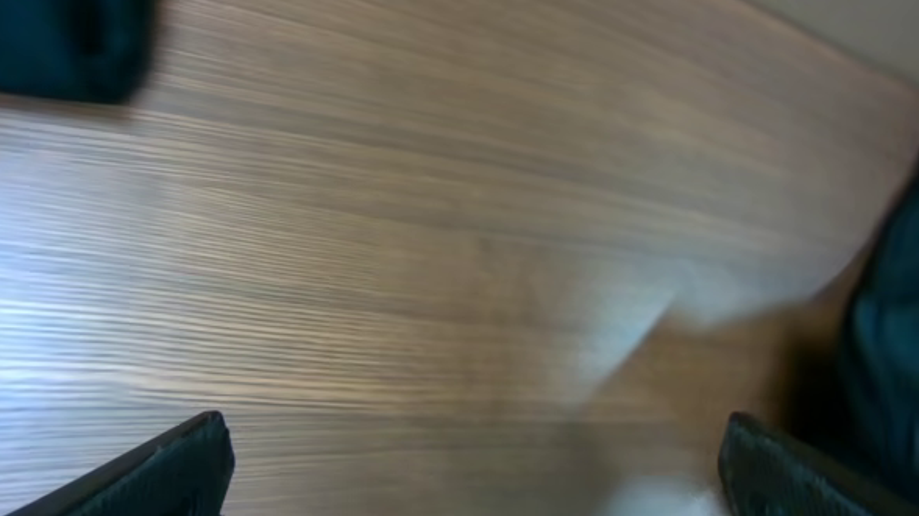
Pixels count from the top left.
In the pointing direction, the distance still to close between the jaws and the fabric @ (64, 24) is 156mm.
The left/right displacement of the fabric @ (64, 24) relative to the tool tip is 170mm left.
Going by the hand-eye camera, the hand must shift toward the fabric @ (64, 24) up.
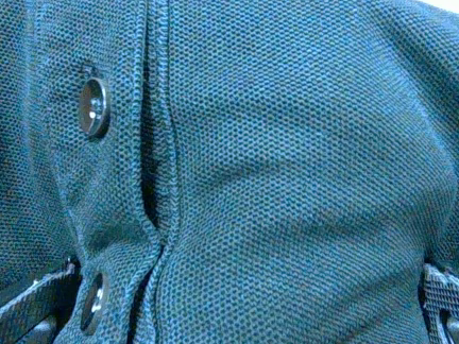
The left/right displacement of the fabric @ (336, 147) relative to the tool tip is 18mm right.
Going by the hand-eye camera, the hand must shift toward the fabric @ (336, 147) up.
